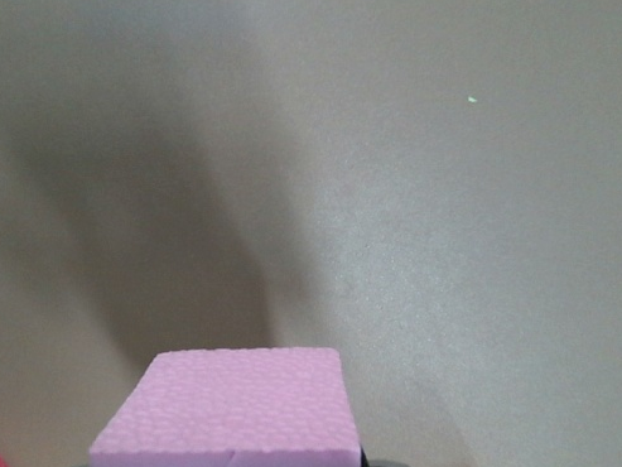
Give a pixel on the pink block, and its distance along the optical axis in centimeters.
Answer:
(231, 455), 9.7 centimeters

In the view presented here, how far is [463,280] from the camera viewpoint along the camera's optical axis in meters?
0.23

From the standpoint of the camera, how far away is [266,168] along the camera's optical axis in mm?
219

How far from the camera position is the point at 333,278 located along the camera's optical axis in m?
0.23

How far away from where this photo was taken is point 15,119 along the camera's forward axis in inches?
8.25

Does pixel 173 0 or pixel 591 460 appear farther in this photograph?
pixel 591 460

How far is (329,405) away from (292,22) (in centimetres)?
16.4

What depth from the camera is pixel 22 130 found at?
0.21 meters

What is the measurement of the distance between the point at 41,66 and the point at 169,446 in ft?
0.60

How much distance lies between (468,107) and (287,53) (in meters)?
0.08

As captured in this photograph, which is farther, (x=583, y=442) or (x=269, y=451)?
(x=583, y=442)

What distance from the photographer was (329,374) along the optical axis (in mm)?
137

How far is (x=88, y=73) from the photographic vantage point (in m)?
0.21

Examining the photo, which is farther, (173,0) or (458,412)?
(458,412)

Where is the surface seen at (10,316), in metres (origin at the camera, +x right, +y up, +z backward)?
(-0.142, -0.039, -0.218)

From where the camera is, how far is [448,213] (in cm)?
22.5

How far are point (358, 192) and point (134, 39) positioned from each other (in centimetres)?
11.9

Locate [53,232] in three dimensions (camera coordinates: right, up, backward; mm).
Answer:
(-118, 0, -216)
